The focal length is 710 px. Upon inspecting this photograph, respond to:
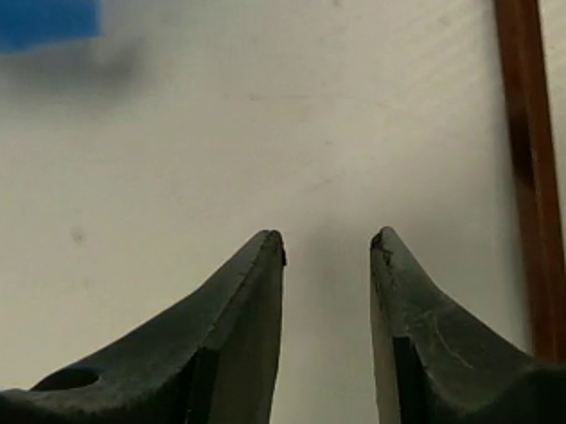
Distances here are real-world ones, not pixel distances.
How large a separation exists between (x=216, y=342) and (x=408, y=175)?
9.5cm

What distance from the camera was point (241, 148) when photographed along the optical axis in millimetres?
183

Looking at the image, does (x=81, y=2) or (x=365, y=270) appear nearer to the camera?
(x=81, y=2)

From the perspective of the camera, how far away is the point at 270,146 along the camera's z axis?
0.593ft

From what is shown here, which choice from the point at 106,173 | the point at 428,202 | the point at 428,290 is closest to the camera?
the point at 428,290

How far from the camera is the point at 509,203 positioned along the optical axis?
0.553ft

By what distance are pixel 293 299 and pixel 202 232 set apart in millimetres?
30

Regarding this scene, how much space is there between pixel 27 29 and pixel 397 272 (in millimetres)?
84

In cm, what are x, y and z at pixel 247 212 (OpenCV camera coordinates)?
(-0.9, 0.0, 18.8)

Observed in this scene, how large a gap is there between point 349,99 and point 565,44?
52 millimetres

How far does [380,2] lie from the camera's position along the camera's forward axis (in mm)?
162

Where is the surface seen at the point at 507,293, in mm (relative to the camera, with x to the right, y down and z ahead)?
(56, 21, 176)

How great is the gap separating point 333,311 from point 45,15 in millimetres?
101

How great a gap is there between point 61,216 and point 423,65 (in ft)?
0.352

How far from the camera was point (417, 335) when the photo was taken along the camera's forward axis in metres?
0.090

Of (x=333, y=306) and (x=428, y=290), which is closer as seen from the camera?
(x=428, y=290)

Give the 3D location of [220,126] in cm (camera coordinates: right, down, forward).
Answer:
(-1.6, -2.2, 18.2)

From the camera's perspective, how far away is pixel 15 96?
19.5 cm

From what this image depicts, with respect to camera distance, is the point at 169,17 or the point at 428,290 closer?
the point at 428,290

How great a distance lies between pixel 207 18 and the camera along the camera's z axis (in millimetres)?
175

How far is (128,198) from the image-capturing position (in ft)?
0.642

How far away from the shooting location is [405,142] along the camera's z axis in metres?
0.171

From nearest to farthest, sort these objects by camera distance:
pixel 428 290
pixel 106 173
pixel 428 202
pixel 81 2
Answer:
pixel 428 290
pixel 81 2
pixel 428 202
pixel 106 173
